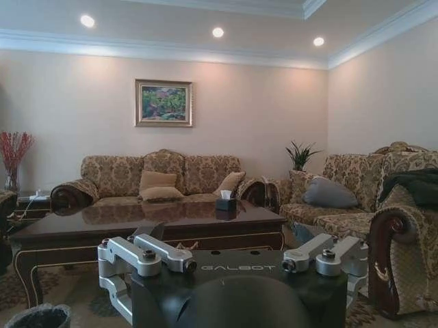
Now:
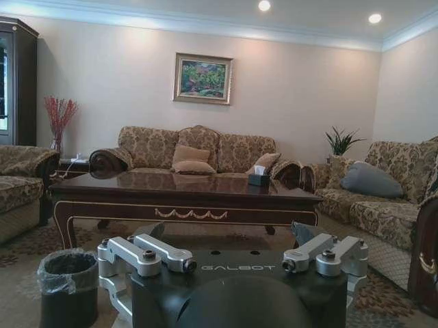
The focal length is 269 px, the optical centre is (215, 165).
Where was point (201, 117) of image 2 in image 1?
[165, 140]
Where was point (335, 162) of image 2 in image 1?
[296, 177]
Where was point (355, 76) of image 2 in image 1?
[307, 92]
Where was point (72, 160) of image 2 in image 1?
[31, 198]
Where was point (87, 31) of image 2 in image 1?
[39, 60]
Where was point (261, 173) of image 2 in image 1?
[228, 198]
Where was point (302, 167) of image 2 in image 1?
[266, 183]
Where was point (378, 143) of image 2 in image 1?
[333, 156]
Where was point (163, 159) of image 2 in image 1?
[130, 187]
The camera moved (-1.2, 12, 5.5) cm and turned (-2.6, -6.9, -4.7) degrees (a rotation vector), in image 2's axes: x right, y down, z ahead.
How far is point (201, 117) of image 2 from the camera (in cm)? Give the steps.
Match in image 1: (165, 140)
Lens distortion: small
Without the rotation = (165, 140) rotated by (2.6, 6.9, 4.7) degrees = (200, 125)
Disparity in y = 125 - 117 = 8 px, too small to triangulate
Depth by eye ~ 373.7 cm
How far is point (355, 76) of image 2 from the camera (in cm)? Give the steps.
Match in image 1: (307, 92)
Lens distortion: small
Without the rotation = (307, 92) rotated by (2.6, 6.9, 4.7) degrees = (353, 84)
Disparity in y = 84 - 76 = 8 px, too small to triangulate
Depth by eye ~ 387.5 cm
